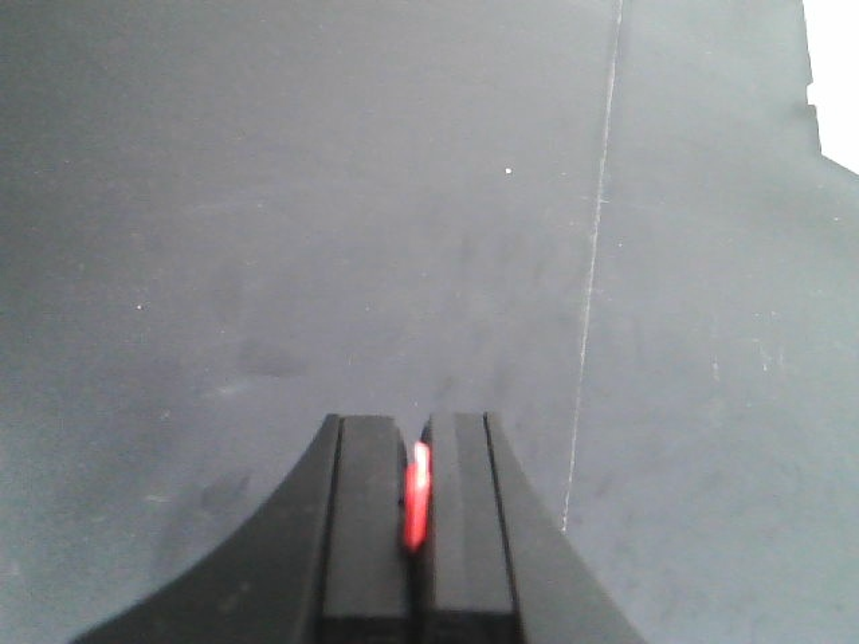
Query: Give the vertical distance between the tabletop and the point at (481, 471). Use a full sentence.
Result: The point at (481, 471) is 5.1 inches above the tabletop.
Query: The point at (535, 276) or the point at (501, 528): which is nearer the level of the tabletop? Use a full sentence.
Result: The one that's lower is the point at (535, 276).
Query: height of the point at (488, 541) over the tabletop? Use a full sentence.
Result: Relative to the tabletop, the height of the point at (488, 541) is 5.5 inches.
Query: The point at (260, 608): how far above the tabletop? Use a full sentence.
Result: Measured up from the tabletop, the point at (260, 608) is at 5.7 inches.
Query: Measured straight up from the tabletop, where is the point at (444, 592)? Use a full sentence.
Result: The point at (444, 592) is 5.6 inches above the tabletop.
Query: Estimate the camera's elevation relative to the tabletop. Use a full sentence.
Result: The camera is 8.5 inches above the tabletop.
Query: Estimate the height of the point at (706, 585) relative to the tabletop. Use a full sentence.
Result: Measured up from the tabletop, the point at (706, 585) is at 0.0 inches.
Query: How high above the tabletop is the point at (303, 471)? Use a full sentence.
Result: Relative to the tabletop, the height of the point at (303, 471) is 4.7 inches.
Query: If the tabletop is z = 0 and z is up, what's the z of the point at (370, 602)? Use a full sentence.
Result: The point at (370, 602) is 5.5 inches above the tabletop.
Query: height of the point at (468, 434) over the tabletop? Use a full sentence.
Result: Measured up from the tabletop, the point at (468, 434) is at 4.9 inches.
